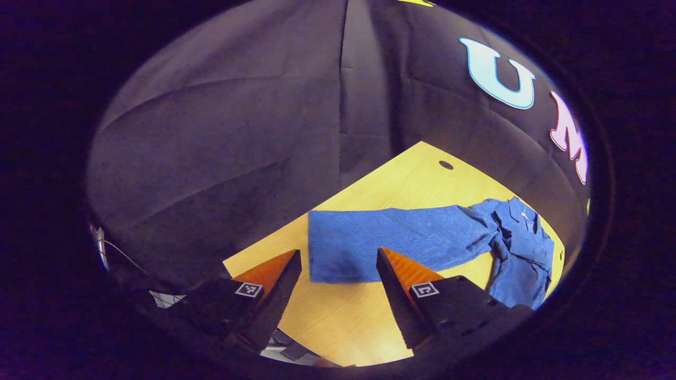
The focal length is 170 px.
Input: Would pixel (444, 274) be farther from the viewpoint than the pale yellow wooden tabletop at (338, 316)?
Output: Yes.
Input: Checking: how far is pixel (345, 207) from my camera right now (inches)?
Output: 11.2
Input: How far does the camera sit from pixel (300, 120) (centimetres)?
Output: 54.0
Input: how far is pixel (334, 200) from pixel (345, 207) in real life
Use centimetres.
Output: 2.6
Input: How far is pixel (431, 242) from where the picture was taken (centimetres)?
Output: 22.8
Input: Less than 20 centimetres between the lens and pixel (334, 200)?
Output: No.
